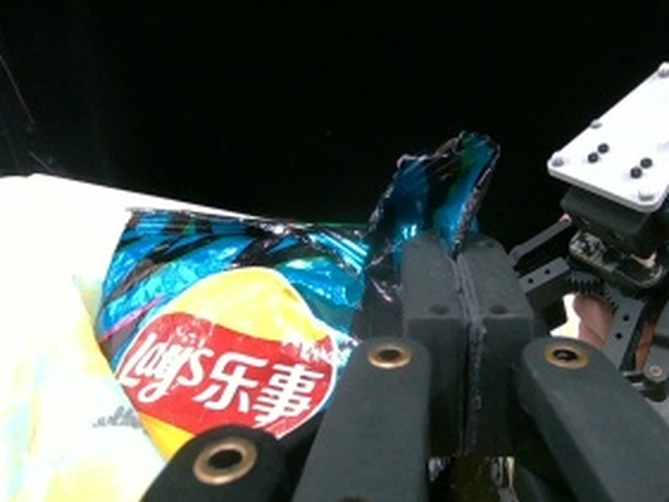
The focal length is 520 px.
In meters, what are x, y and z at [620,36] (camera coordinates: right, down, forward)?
(0.555, -0.418, 0.932)

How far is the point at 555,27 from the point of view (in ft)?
3.147

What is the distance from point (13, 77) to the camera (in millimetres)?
1294

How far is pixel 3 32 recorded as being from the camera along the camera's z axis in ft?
4.054

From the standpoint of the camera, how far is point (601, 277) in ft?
0.815

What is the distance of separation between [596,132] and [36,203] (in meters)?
0.464

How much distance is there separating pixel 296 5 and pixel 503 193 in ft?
2.053

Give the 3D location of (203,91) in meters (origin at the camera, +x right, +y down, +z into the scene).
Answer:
(-0.313, -0.389, 1.296)

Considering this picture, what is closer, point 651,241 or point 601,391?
point 601,391

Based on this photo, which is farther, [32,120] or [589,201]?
[32,120]

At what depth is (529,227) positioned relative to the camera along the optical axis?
1.225m

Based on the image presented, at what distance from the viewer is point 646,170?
209 mm

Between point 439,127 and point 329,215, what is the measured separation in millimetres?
391

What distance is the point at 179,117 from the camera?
1.358 meters

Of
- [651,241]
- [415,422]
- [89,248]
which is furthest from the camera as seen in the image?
[89,248]

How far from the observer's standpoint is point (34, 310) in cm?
38.5

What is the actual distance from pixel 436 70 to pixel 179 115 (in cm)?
66.6

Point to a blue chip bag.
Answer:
[232, 339]
